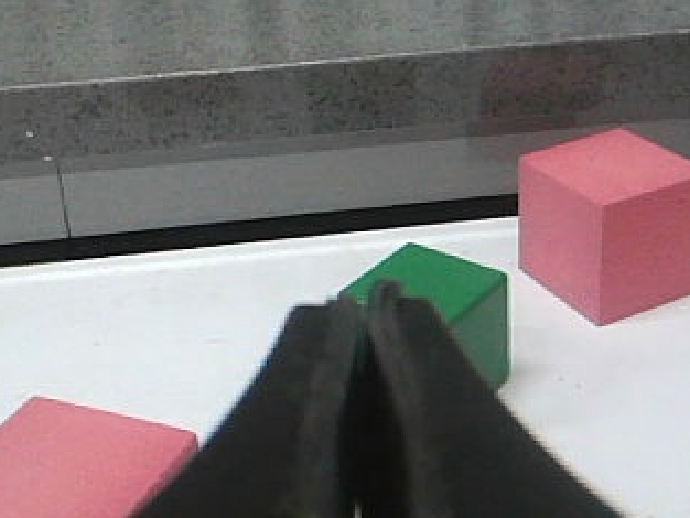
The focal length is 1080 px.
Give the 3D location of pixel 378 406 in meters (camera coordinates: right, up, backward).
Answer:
(0.003, -0.014, -0.109)

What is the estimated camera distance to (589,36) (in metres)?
0.525

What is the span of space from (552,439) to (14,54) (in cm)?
33.7

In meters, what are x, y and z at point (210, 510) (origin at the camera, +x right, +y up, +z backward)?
(-0.009, -0.017, -0.079)

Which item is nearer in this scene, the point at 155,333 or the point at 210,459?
the point at 210,459

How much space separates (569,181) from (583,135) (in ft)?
0.291

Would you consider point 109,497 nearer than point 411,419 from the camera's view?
No

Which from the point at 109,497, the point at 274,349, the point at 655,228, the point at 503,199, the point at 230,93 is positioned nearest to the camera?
the point at 274,349

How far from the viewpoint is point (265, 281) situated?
0.533 m

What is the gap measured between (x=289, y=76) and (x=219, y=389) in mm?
156

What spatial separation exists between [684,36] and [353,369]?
0.467 metres

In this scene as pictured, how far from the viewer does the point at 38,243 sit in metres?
0.575

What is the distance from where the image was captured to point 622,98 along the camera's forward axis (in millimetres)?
542

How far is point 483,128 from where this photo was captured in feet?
1.811

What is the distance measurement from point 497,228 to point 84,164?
214mm

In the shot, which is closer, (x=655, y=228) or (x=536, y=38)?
(x=655, y=228)

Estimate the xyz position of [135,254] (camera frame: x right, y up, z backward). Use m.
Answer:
(-0.109, 0.003, -0.568)

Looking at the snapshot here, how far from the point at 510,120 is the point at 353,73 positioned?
8.5cm

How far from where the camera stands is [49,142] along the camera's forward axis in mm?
528

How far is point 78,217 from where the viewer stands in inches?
22.38

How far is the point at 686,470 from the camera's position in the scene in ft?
1.313

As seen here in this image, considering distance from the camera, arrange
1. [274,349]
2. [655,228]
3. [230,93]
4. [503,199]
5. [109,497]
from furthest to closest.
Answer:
[503,199] → [230,93] → [655,228] → [109,497] → [274,349]

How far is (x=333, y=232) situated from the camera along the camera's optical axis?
58.6 centimetres
